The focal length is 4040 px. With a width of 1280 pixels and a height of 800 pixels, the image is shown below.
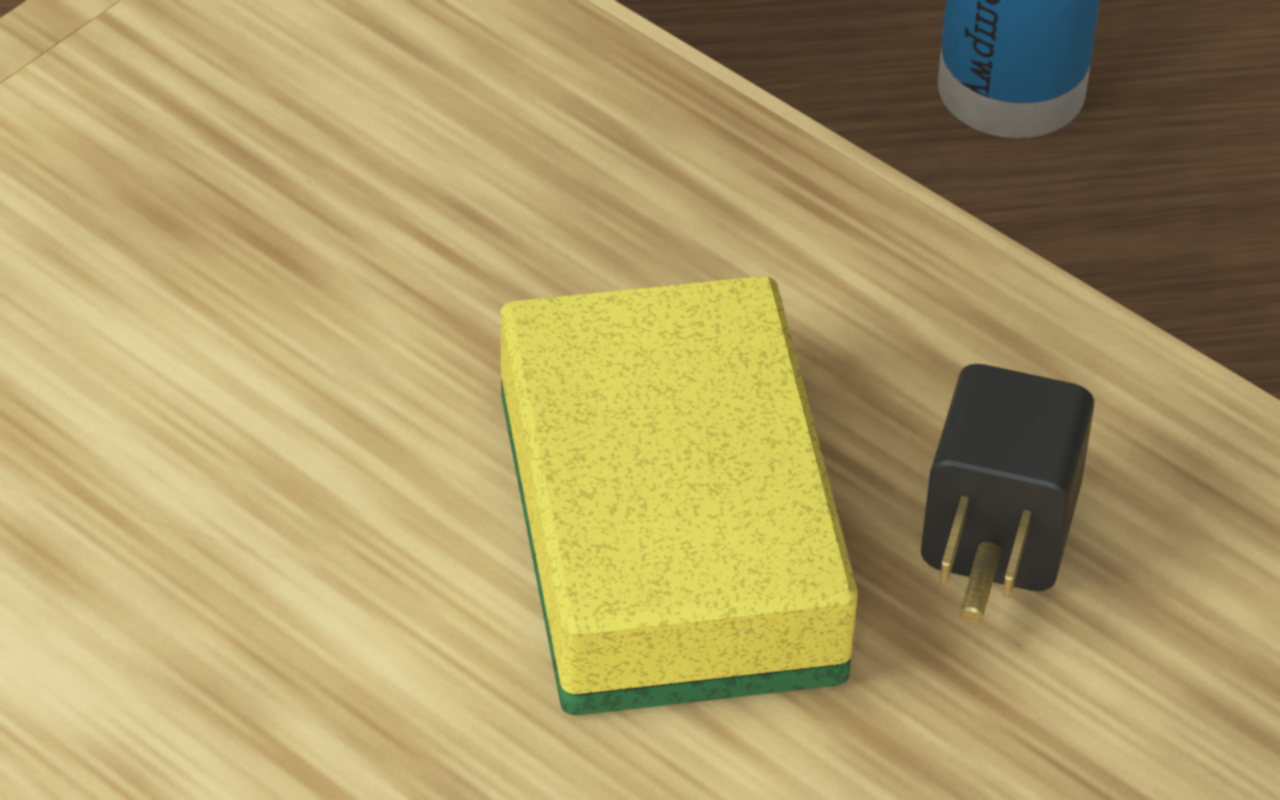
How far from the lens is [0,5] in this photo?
51.39 inches

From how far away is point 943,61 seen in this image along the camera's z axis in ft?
4.19

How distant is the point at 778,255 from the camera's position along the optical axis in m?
0.89

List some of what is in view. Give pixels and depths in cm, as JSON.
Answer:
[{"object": "plug", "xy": [1005, 481], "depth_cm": 80.0}]

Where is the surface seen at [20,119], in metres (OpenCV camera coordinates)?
(-0.139, -0.063, 0.908)

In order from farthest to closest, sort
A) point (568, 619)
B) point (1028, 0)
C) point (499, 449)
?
point (1028, 0) > point (499, 449) > point (568, 619)

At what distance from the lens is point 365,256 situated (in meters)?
0.88

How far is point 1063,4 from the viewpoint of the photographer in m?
1.24

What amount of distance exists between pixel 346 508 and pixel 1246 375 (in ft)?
1.47

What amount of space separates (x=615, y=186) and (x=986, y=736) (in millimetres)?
169

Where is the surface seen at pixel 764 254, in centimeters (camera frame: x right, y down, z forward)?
(2.7, -3.2, 88.5)

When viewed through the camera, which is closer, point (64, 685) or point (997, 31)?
point (64, 685)

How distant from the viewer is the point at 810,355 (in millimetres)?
865

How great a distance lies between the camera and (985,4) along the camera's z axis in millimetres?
1240

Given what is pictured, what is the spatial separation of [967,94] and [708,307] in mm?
452

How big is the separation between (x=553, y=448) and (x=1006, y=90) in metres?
0.48

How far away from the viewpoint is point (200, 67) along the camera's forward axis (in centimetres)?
92.1

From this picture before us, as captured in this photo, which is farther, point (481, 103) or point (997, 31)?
point (997, 31)
